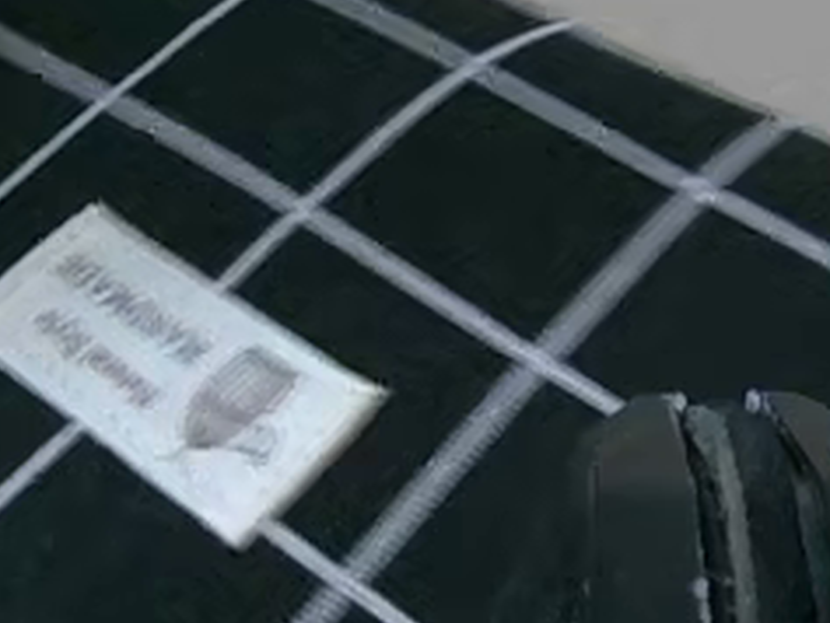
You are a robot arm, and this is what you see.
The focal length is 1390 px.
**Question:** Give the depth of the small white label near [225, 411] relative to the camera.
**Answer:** About 17 cm.

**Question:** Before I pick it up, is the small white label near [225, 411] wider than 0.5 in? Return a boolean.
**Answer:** True

